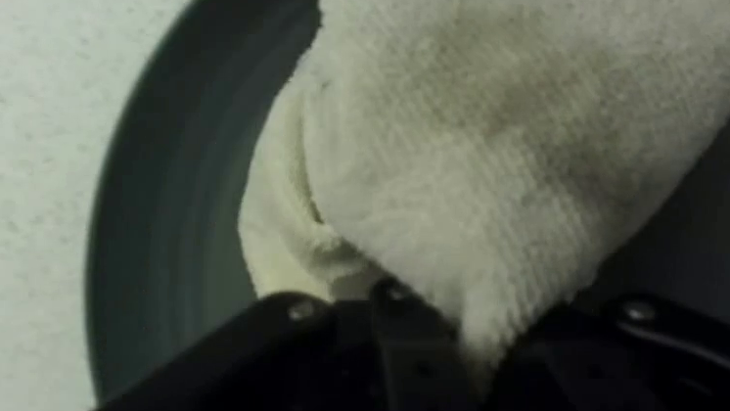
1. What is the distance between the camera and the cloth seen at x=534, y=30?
Its depth is about 5.0 in.
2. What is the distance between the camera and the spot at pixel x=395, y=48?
Its depth is about 4.9 in.
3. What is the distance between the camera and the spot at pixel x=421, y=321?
Its depth is about 4.8 in.
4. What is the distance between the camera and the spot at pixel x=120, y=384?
Its depth is about 9.1 in.
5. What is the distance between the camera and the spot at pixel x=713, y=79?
Its depth is about 5.2 in.
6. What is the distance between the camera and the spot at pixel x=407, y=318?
Its depth is about 4.8 in.
